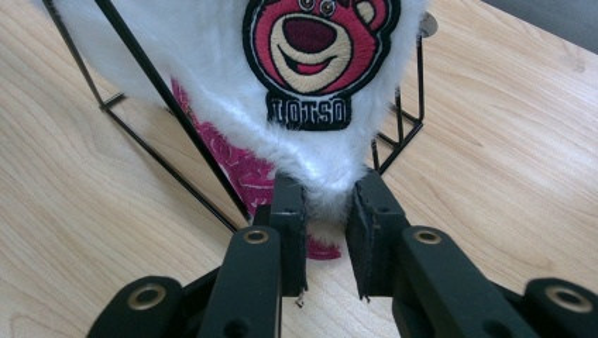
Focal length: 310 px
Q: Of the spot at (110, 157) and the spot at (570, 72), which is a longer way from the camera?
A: spot at (570, 72)
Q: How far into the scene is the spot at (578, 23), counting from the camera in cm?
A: 126.6
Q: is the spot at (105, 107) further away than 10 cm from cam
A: Yes
